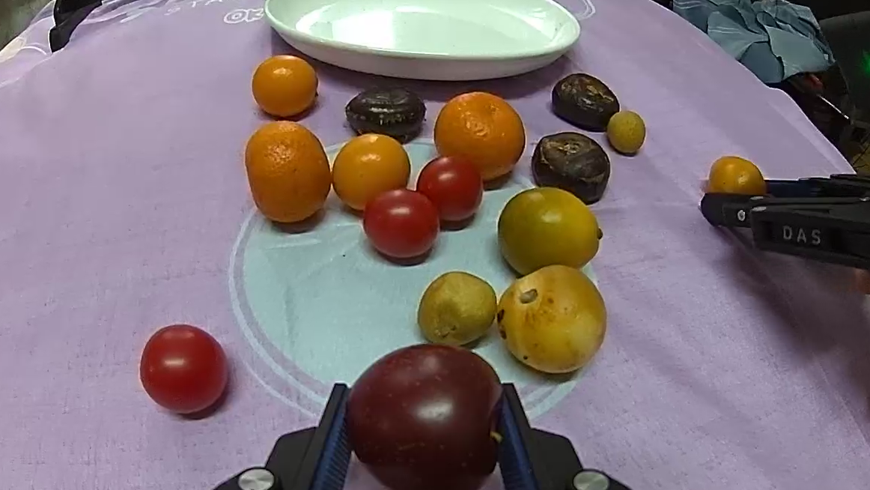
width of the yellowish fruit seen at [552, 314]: 3.6 cm.
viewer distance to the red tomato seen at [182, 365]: 12.8 cm.
